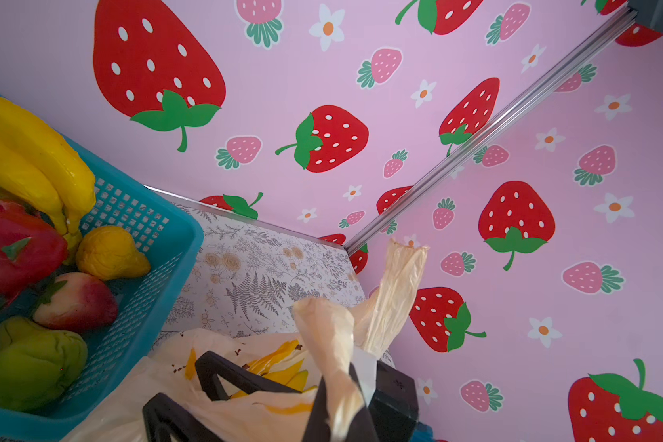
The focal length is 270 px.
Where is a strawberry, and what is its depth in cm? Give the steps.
Position in the image: (157, 72)
Endpoints: (114, 107), (183, 24)
Apparent size = sqrt((183 - 114)**2 + (107 - 24)**2) = 108 px
Physical size ~ 16.1 cm
Depth = focal length * physical size / apparent size = 270 * 16.1 / 108 = 40.2 cm
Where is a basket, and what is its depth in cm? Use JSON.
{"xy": [167, 233], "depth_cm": 39.1}
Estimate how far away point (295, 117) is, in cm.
54.0
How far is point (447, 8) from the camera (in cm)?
49.2
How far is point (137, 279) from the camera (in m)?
0.38
